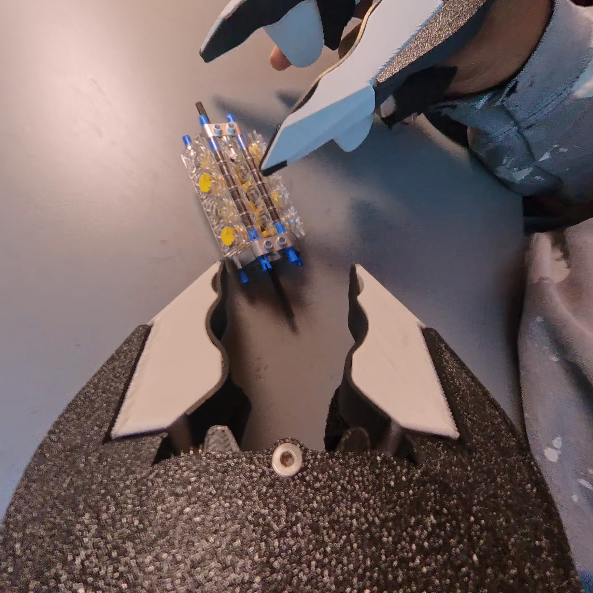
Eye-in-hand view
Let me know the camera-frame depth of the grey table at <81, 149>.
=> 14.1 cm
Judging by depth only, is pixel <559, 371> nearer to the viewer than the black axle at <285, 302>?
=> no
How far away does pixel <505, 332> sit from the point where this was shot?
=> 21.9 cm
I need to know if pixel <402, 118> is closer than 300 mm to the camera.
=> yes
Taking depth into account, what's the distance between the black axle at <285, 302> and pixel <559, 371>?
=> 19.5 cm
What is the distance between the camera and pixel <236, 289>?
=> 15.2 cm
